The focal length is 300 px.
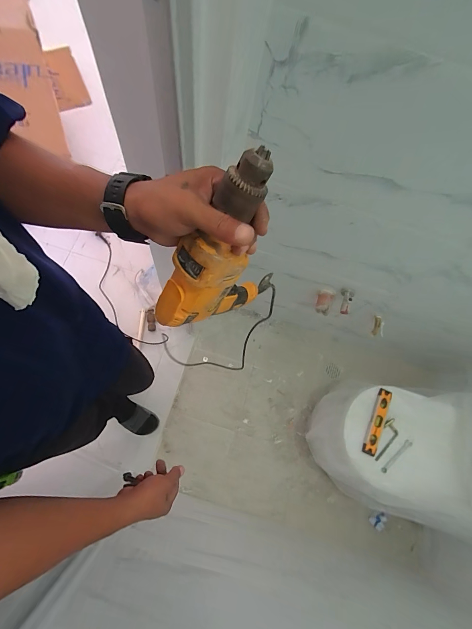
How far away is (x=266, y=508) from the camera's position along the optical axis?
1.18 metres

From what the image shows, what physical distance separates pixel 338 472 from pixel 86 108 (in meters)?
2.20

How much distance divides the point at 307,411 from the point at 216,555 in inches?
28.84

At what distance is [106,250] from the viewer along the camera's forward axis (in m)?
1.48

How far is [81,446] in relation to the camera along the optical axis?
2.430 feet

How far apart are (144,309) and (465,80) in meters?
1.27

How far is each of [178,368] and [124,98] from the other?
1110 millimetres

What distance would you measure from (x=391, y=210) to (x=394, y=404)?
0.67 metres

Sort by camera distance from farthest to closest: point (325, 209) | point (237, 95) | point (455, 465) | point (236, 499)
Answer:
point (236, 499) > point (455, 465) > point (325, 209) > point (237, 95)

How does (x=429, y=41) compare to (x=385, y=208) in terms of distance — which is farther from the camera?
(x=385, y=208)

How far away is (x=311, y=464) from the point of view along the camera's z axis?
1.28m

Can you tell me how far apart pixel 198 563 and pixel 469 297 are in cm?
101.1

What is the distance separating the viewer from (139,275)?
143.3 centimetres

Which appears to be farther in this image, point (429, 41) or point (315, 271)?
point (315, 271)

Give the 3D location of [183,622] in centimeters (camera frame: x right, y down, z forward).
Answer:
(-9.3, 54.0, 51.1)

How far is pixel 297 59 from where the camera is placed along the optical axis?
456 mm

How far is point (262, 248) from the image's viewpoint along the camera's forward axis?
955mm

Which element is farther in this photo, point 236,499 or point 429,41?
point 236,499

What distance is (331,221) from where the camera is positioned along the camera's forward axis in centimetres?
76.3

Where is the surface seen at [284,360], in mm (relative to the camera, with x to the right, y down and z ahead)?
(232, 223, 1446)

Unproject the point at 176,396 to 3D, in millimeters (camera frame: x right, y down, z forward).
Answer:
(-271, 373, 1333)

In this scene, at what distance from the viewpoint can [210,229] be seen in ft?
0.85

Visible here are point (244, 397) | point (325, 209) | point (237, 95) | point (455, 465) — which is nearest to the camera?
point (237, 95)
